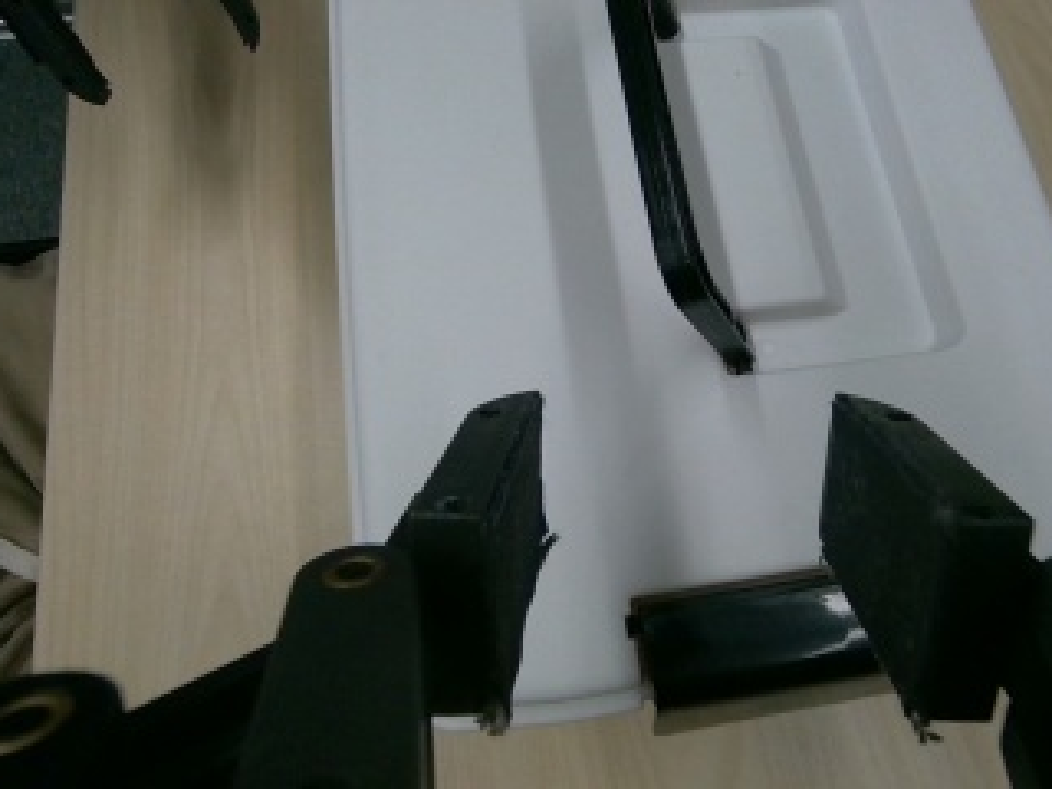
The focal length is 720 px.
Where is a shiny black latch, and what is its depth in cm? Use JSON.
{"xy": [757, 639], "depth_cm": 14.3}
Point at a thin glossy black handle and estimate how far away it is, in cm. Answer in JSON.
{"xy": [675, 212], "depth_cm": 12.9}
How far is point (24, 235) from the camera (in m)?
1.00
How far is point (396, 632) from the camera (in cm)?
6.0
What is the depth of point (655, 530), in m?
0.15
